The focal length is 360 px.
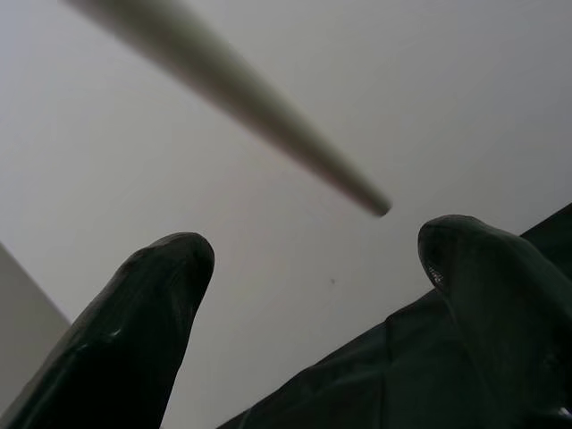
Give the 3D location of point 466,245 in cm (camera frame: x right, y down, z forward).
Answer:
(4.1, 0.8, 8.2)

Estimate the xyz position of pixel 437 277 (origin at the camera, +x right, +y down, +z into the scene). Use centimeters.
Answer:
(4.0, 1.8, 9.5)

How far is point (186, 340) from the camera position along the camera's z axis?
0.083 meters

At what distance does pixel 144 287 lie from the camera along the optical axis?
68 mm

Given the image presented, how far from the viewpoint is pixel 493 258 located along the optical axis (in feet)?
0.238

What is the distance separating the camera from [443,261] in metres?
0.092

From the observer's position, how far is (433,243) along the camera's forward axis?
97 millimetres

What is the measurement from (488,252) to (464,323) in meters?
0.019

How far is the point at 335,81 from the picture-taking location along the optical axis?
1.312ft

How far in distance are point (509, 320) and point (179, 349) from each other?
0.218ft

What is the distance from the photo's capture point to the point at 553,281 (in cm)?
6.4

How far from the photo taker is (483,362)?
7.6cm

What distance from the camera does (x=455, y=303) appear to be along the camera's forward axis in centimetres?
8.6

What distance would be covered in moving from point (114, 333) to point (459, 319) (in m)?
0.074

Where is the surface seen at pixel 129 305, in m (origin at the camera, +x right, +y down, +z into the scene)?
(-0.028, 0.017, 0.064)
